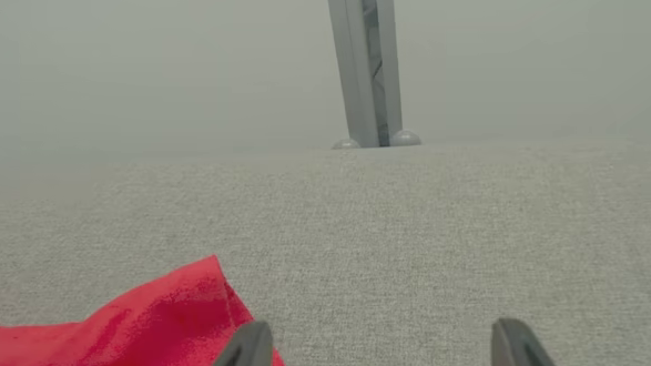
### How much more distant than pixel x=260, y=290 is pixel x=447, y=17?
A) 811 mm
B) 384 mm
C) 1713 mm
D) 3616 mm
B

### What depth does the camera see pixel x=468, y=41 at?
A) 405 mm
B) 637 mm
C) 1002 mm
B

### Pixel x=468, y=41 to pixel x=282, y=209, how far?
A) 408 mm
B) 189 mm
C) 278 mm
A

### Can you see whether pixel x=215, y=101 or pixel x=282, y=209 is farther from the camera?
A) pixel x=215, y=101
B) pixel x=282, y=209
A

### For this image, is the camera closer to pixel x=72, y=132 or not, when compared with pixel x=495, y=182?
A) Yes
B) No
B

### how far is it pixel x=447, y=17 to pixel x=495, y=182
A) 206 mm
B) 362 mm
B

